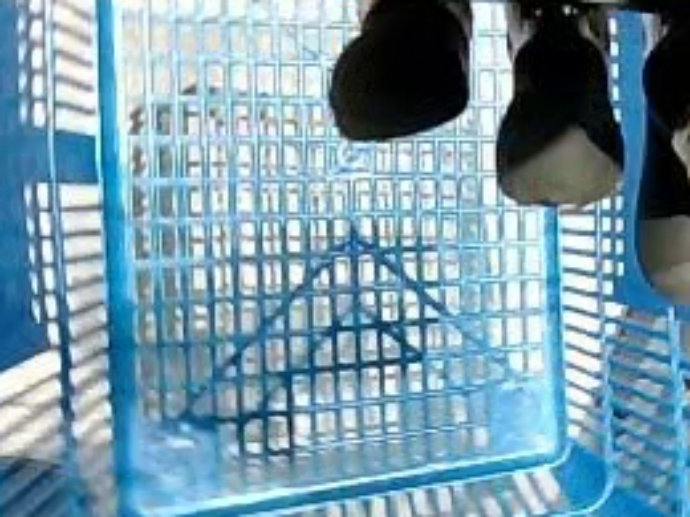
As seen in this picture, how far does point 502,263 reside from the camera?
0.448 meters

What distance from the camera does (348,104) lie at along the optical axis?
12.2 cm

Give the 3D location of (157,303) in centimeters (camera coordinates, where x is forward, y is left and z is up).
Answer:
(43.0, 8.4, -2.1)

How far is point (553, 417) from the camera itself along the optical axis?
1.493ft

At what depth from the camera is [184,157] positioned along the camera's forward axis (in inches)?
16.68

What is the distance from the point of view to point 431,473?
0.452 meters

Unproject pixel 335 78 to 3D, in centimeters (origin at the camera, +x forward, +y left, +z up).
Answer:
(12.3, 0.1, 2.6)

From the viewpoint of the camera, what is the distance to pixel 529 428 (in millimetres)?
455

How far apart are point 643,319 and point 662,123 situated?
11.19 inches

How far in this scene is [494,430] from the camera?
1.492 ft

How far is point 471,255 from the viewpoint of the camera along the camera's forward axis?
44.7 cm

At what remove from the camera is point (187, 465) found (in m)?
0.438

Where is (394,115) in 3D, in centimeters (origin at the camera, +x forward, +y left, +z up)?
(12.0, -0.7, 2.0)
